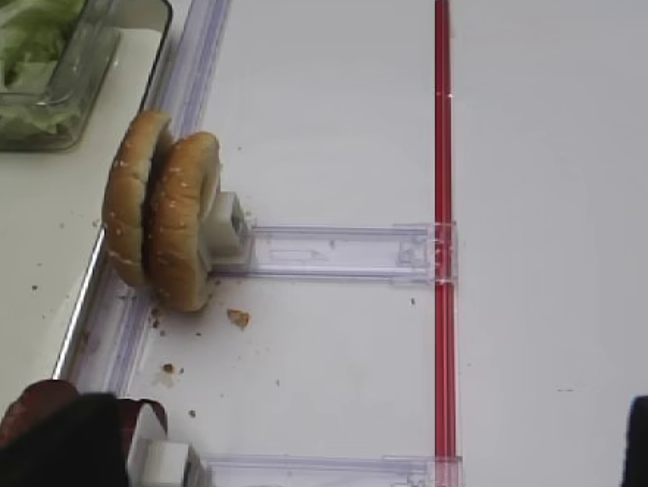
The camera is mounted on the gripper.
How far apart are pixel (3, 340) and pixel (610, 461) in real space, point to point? 310 millimetres
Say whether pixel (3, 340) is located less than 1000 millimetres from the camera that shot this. Yes
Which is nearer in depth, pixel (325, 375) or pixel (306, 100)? Pixel (325, 375)
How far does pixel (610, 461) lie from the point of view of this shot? 324 millimetres
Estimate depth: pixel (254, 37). 523 millimetres
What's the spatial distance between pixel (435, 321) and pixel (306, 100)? 186 millimetres
